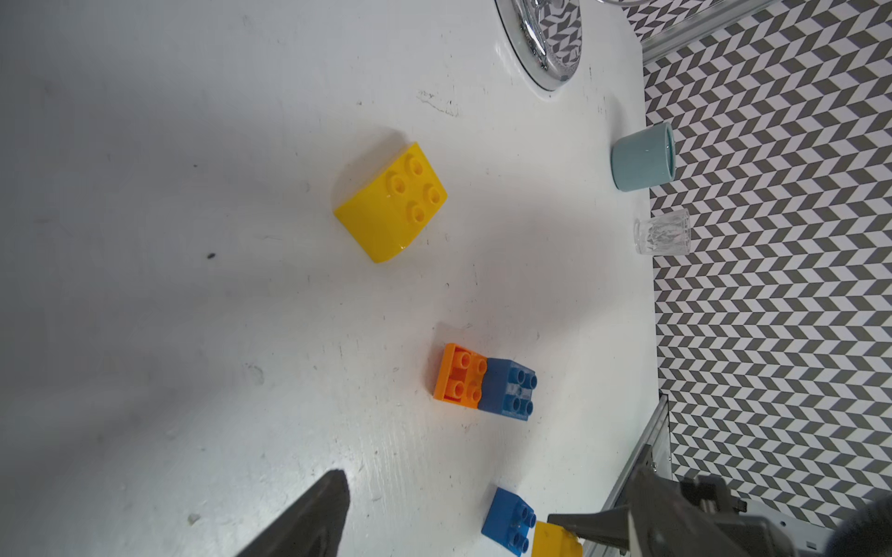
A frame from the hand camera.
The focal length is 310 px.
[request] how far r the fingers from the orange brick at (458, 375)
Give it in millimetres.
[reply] About 99 mm.
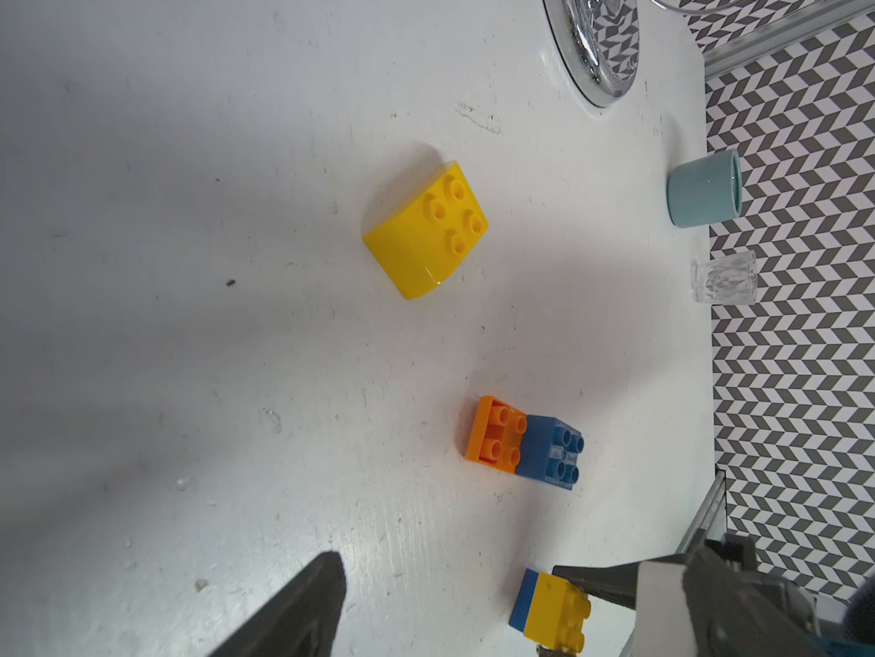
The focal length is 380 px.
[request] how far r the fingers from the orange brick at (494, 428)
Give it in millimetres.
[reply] About 106 mm.
